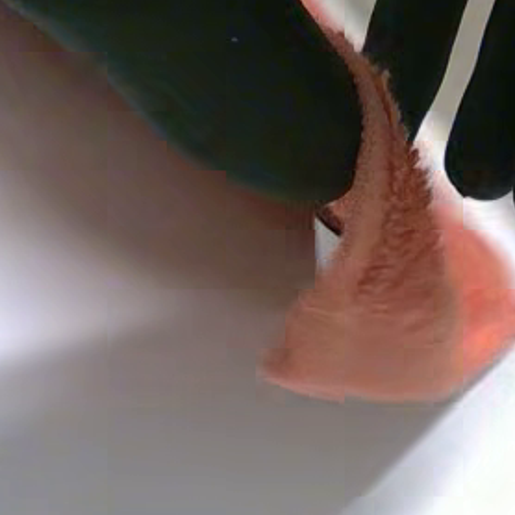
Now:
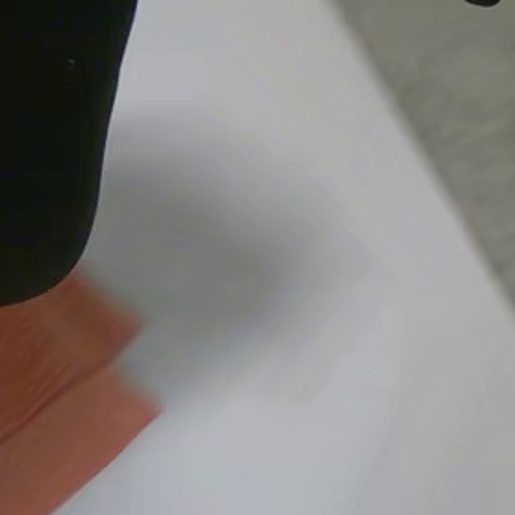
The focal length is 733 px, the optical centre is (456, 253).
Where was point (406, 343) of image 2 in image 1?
out of view
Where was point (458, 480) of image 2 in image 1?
out of view
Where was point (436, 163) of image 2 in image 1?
out of view
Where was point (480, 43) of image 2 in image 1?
out of view
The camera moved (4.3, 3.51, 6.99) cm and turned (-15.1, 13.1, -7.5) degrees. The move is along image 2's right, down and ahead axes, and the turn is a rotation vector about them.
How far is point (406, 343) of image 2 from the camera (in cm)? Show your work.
In image 1: out of view, so can't triangulate
Depth: about 35.6 cm
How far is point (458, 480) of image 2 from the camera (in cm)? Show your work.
In image 1: out of view, so can't triangulate
Depth: about 34.5 cm
